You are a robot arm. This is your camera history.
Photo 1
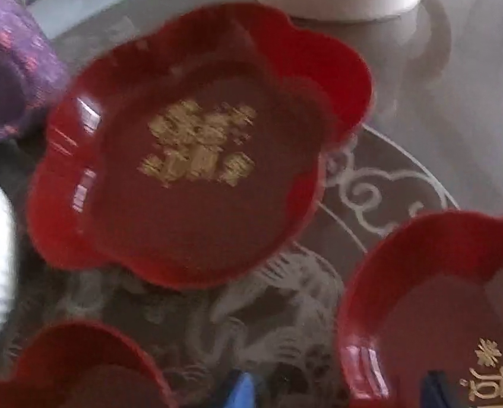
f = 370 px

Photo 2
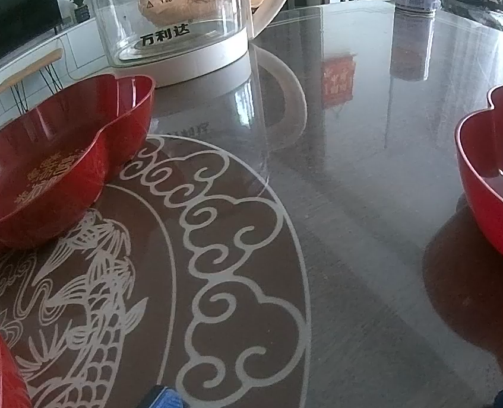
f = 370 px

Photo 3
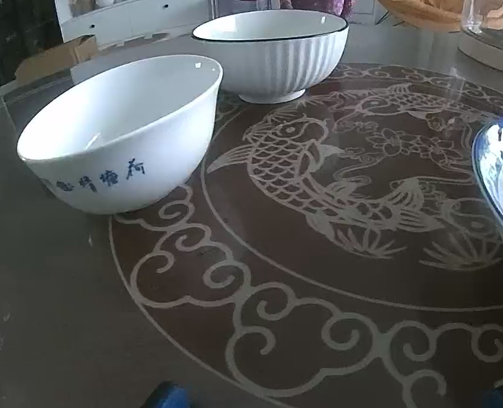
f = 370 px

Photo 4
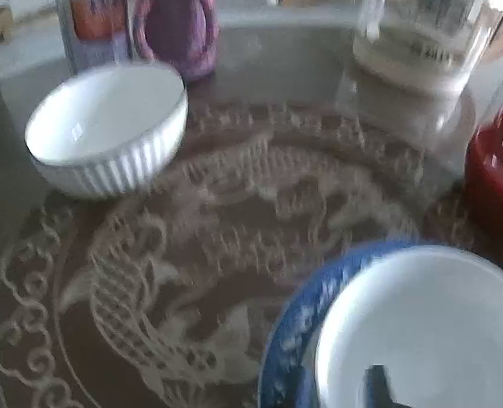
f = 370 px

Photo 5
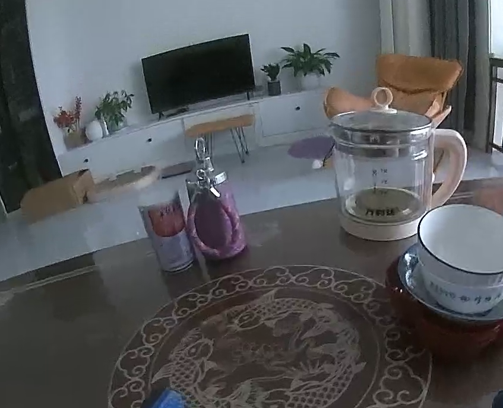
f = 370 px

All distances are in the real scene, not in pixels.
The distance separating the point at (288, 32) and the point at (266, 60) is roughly twenty-nine centimetres.
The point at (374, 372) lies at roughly thirty-two centimetres from the camera.
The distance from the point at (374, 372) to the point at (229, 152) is two hundred seventy-one centimetres.
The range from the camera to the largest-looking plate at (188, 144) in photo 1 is twenty-one centimetres.
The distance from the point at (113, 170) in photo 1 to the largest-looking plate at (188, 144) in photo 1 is five centimetres.
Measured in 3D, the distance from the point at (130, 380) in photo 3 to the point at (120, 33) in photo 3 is two hundred ninety-six centimetres.
